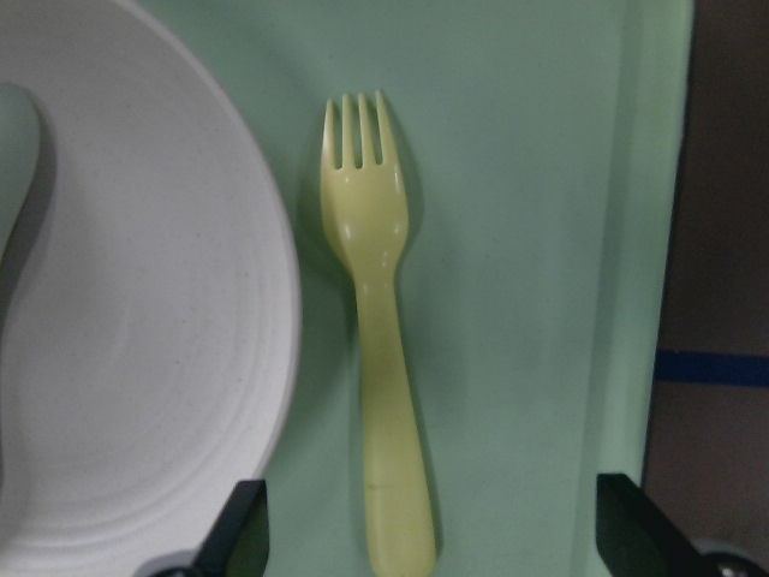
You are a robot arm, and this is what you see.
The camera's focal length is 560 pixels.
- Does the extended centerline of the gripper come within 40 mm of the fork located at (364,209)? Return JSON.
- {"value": false}
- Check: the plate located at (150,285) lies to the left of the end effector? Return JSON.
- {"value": true}
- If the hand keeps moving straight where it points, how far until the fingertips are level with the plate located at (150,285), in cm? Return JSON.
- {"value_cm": 2.1}
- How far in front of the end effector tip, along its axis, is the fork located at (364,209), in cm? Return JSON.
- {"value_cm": 1.4}
